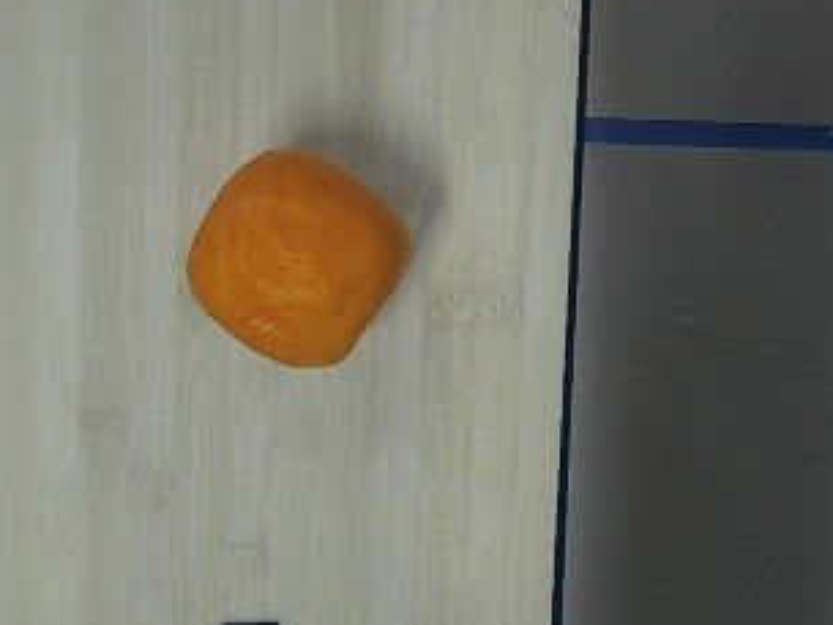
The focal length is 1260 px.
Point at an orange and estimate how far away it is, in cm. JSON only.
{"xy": [299, 260], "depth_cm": 42.7}
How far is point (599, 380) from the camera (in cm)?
50.6
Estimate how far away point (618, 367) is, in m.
0.51
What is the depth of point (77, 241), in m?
0.49
